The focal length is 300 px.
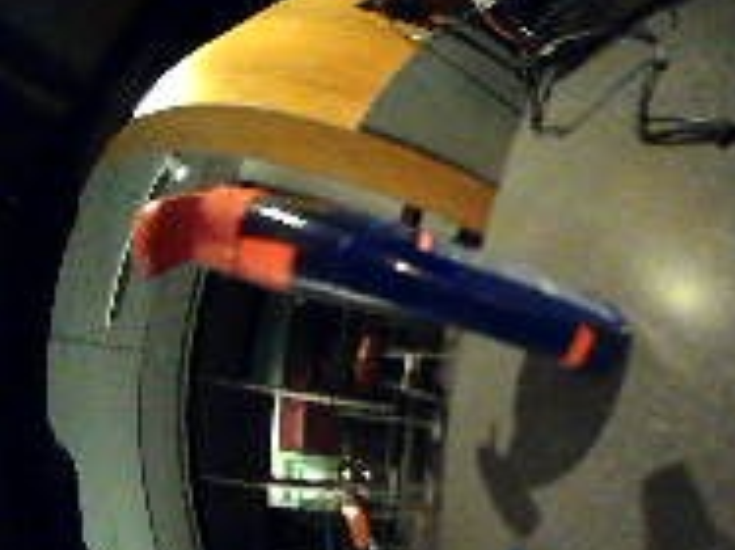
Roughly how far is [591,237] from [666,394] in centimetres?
13.4

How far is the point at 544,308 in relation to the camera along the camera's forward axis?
0.123 metres

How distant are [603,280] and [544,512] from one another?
0.176 m

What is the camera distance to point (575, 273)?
190 mm

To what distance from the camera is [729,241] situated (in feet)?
0.235

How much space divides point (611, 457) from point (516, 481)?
104mm

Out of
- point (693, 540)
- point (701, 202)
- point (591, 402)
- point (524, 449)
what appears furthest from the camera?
point (524, 449)

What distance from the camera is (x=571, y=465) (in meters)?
0.129

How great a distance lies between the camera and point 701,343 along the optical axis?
73 millimetres

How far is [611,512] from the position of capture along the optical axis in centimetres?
8.6

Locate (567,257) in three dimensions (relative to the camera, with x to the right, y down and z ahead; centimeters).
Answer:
(15.4, -2.2, 20.5)

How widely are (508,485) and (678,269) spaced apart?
0.712 feet

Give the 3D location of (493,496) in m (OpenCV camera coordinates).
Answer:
(0.100, 0.203, 0.206)

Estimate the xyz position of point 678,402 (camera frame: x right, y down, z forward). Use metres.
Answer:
(0.138, 0.052, 0.075)

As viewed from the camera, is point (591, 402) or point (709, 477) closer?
point (709, 477)

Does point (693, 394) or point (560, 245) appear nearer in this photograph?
point (693, 394)

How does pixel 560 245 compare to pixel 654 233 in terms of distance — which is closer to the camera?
pixel 654 233

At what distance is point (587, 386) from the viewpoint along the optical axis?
0.140 meters

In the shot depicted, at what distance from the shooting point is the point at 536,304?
12.3cm

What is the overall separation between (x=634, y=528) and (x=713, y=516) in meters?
0.048

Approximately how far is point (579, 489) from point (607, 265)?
0.155 metres

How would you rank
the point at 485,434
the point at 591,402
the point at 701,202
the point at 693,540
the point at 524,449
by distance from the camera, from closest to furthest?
the point at 693,540 → the point at 701,202 → the point at 591,402 → the point at 524,449 → the point at 485,434

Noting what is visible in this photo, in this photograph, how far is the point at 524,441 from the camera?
0.186 metres
